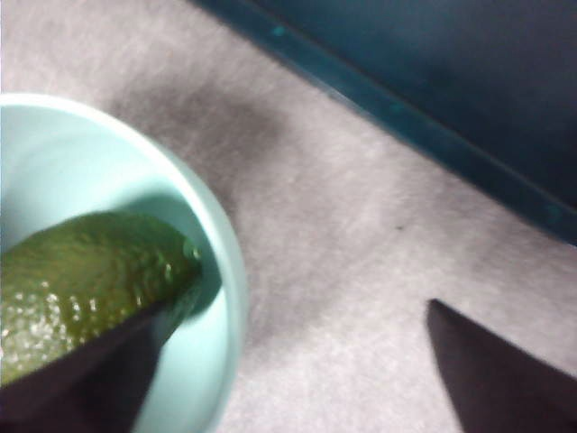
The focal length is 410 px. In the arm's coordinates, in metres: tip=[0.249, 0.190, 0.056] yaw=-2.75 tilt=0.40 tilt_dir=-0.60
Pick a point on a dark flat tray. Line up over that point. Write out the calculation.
Dark flat tray: at (433, 54)
Spot straight below the gripper: (316, 289)
Error right in the picture ~ 0.040 m
Error up in the picture ~ 0.083 m
Picture right, in the arm's axes = (cos(yaw), sin(yaw)) = (cos(-2.75), sin(-2.75)) = (-0.924, -0.382)
Picture up, in the arm's axes = (-sin(yaw), cos(yaw)) = (0.382, -0.924)
Move = error right * picture right + error up * picture up = 0.040 * (-0.924, -0.382) + 0.083 * (0.382, -0.924) = (-0.005, -0.092) m
New position = tip + move = (0.249, 0.190) + (-0.005, -0.092) = (0.244, 0.098) m
Distance to move = sqrt((-0.005)**2 + (-0.092)**2) = 0.092 m
Lined up before the move (within 0.02 m)? 0.092 >= 0.02, so no
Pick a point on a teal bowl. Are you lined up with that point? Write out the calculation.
Teal bowl: at (226, 253)
Spot straight below the gripper: (316, 289)
Error right in the picture ~ -0.013 m
Error up in the picture ~ 0.021 m
Picture right, in the arm's axes = (cos(yaw), sin(yaw)) = (cos(-2.75), sin(-2.75)) = (-0.924, -0.382)
Picture up, in the arm's axes = (-sin(yaw), cos(yaw)) = (0.382, -0.924)
Move = error right * picture right + error up * picture up = -0.013 * (-0.924, -0.382) + 0.021 * (0.382, -0.924) = (0.020, -0.014) m
New position = tip + move = (0.249, 0.190) + (0.020, -0.014) = (0.269, 0.176) m
Distance to move = sqrt(0.020**2 + (-0.014)**2) = 0.024 m
Lined up (within 0.02 m)? 0.024 >= 0.02, so no
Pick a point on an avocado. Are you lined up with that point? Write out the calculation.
Avocado: at (82, 280)
Spot straight below the gripper: (316, 289)
Error right in the picture ~ -0.052 m
Error up in the picture ~ 0.012 m
Picture right, in the arm's axes = (cos(yaw), sin(yaw)) = (cos(-2.75), sin(-2.75)) = (-0.924, -0.382)
Picture up, in the arm's axes = (-sin(yaw), cos(yaw)) = (0.382, -0.924)
Move = error right * picture right + error up * picture up = -0.052 * (-0.924, -0.382) + 0.012 * (0.382, -0.924) = (0.053, 0.009) m
New position = tip + move = (0.249, 0.190) + (0.053, 0.009) = (0.302, 0.199) m
Distance to move = sqrt(0.053**2 + 0.009**2) = 0.054 m
Lined up (within 0.02 m)? 0.054 >= 0.02, so no
